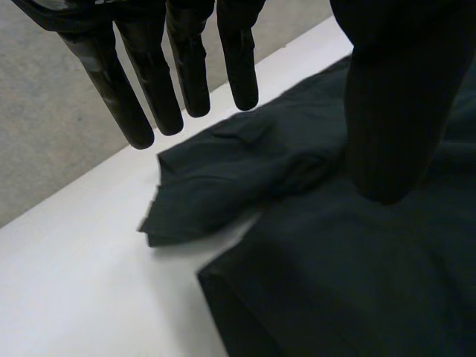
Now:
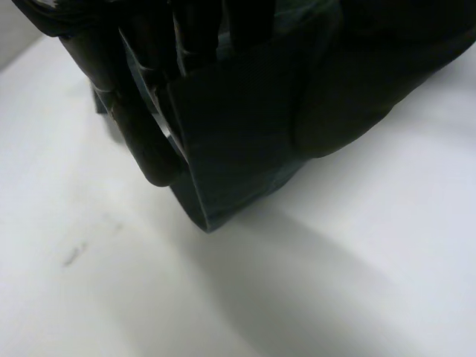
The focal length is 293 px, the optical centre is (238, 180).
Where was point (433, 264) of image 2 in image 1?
out of view
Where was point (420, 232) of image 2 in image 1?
out of view
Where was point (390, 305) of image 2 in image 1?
out of view
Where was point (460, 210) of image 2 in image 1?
out of view
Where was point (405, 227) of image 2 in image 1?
out of view
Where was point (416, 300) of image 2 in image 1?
out of view
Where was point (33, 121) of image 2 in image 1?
[130, 213]
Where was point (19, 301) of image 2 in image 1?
out of view
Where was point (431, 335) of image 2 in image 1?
out of view
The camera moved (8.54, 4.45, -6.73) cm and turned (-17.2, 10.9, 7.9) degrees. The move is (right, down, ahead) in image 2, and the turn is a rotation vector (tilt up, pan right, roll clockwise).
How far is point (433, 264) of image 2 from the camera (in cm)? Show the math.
In image 1: out of view, so can't triangulate
Estimated depth ~ 17.7 cm
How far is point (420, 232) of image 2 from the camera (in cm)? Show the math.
In image 1: out of view, so can't triangulate
Estimated depth ~ 18.8 cm
